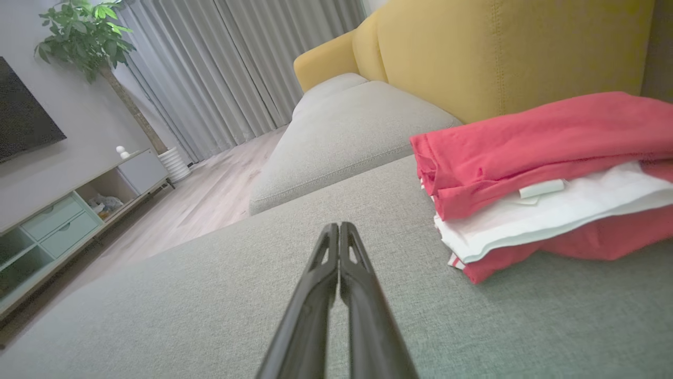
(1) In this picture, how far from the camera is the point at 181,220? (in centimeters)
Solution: 182.6 centimeters
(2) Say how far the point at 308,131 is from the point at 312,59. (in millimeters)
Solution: 2058 millimeters
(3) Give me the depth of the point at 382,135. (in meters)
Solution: 0.591 meters
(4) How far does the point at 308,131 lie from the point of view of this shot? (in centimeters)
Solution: 84.5 centimeters
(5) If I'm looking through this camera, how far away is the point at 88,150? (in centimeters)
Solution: 236.0 centimeters
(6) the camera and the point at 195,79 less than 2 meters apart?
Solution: no
